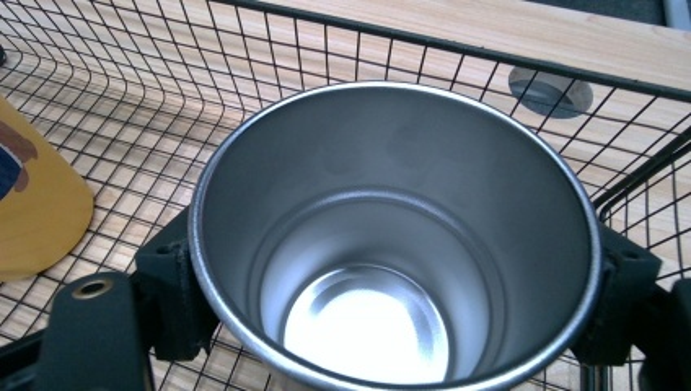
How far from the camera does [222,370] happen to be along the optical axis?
141mm

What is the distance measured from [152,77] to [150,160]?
6.5 centimetres

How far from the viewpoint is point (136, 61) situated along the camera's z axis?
22.7 centimetres

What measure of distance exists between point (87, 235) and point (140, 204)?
0.028 meters

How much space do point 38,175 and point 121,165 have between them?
51 millimetres

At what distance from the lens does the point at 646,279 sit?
64 millimetres

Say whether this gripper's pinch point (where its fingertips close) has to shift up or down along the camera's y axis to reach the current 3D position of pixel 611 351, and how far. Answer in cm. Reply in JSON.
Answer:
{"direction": "down", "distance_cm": 2.2}

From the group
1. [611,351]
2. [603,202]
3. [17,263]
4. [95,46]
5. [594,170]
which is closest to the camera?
[611,351]

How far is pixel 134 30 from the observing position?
24.2cm

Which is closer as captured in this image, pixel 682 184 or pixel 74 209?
pixel 74 209

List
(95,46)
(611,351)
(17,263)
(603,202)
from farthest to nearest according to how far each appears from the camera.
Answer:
(95,46) > (603,202) > (17,263) > (611,351)

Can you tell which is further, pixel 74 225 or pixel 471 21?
pixel 471 21

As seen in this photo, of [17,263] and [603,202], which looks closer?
[17,263]

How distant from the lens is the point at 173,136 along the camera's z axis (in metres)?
0.199

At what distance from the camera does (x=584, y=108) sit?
20.6cm

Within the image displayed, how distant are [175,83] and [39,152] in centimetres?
9.5

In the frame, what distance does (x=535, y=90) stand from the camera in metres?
0.213

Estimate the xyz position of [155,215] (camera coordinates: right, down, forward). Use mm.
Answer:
(-93, 9, 174)

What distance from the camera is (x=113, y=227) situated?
171 mm

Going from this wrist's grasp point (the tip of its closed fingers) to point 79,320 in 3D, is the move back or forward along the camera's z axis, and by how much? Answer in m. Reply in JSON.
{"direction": "back", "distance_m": 0.060}

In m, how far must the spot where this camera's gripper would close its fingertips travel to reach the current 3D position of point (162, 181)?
0.127

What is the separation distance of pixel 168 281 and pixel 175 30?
0.235 metres

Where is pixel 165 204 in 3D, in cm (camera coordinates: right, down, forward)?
(-8.9, 0.4, 17.6)

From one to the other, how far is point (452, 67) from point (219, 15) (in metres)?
0.166

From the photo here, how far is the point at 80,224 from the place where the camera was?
6.44 inches

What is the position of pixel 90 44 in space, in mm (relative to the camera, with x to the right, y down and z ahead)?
(-169, -102, 234)

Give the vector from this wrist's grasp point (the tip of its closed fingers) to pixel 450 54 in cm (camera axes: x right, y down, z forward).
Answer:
(6.0, -10.1, 11.7)
